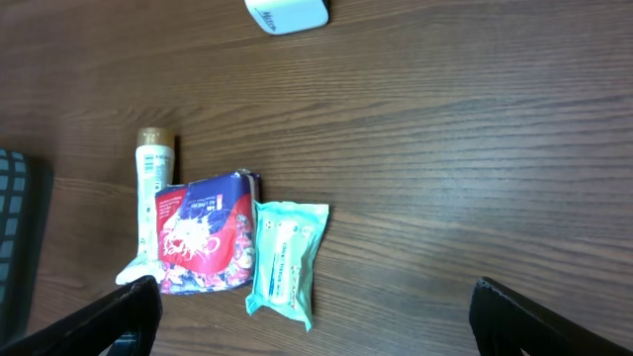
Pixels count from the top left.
Advance the TCP 30 centimeters along its approach direction: would it remain short of the green packet at pixel x=291, y=222? Write 1 for yes and 0 for no.
Answer:
0
Tell me how far the end effector's fingertips are from the red-and-blue packet at pixel x=192, y=241.
Answer:
About 28.0 centimeters
left or right of the jaws: the green packet at pixel x=291, y=222
Answer:
Left
